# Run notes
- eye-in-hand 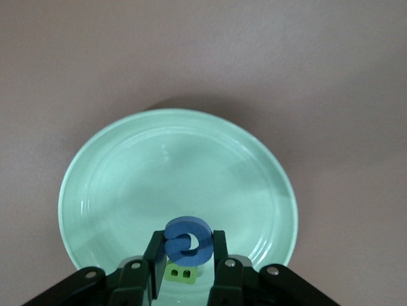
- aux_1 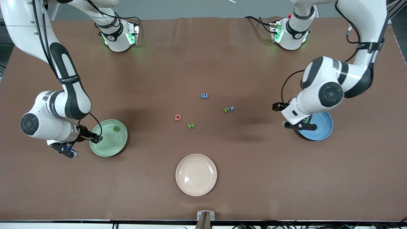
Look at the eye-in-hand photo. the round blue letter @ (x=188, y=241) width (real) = 2.9 cm
